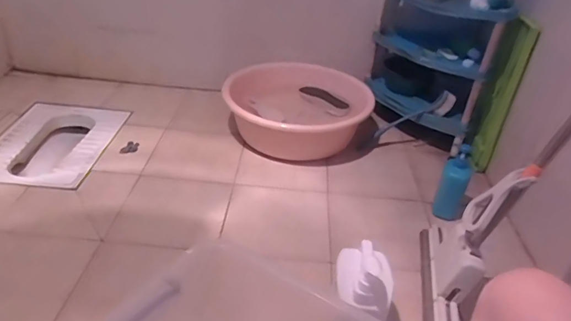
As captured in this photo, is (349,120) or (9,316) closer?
(9,316)

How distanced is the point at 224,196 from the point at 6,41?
1.175 metres

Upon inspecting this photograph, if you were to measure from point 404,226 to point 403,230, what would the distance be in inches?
0.54

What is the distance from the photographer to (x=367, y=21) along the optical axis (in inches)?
65.39

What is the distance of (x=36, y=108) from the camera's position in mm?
1597

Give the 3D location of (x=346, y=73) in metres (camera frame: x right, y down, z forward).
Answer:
(0.258, -0.365, 1.842)

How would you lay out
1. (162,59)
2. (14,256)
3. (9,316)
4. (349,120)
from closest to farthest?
(9,316)
(14,256)
(349,120)
(162,59)

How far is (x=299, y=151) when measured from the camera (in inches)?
60.10

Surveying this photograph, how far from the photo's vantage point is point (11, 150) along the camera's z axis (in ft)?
4.735

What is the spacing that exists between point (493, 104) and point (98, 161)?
4.221 feet

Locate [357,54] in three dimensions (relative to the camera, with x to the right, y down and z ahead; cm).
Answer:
(30.4, -44.2, 183.5)

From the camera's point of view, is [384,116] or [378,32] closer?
[378,32]

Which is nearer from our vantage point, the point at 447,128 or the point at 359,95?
the point at 447,128

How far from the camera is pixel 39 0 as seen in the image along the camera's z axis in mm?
1730

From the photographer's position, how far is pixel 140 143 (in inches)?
59.71

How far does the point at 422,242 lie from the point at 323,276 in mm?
294

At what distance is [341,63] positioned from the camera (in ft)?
6.247

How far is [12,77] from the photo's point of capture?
5.906 feet

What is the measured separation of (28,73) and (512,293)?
1954mm

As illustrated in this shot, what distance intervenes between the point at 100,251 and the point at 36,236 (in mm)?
167

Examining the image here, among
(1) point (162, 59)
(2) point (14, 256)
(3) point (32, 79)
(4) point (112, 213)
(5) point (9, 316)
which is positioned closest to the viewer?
(5) point (9, 316)

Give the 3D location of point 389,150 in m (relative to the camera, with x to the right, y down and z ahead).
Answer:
(0.379, -0.037, 1.599)

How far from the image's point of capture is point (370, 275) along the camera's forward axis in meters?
0.839
